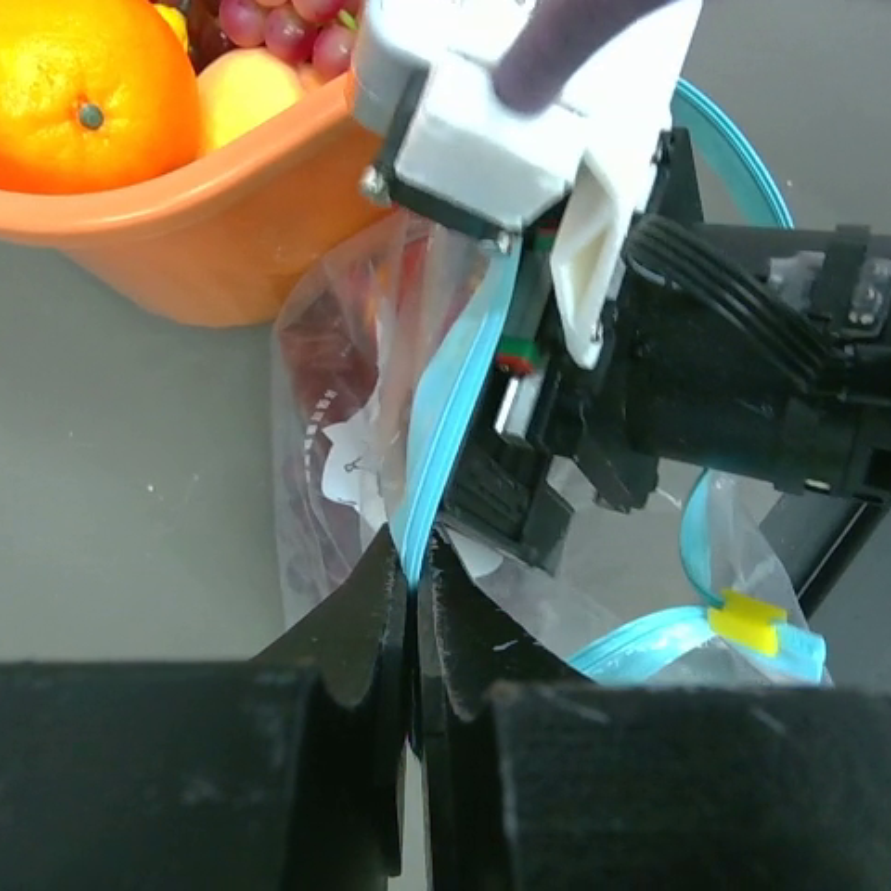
Align with the orange located at 58,97: left or right?
1) left
2) right
=> 1
Along the line the hand is pointing, how far ahead of the fingertips does the orange located at 58,97 lie?
1) 11 centimeters
2) 6 centimeters
3) 4 centimeters
=> 1
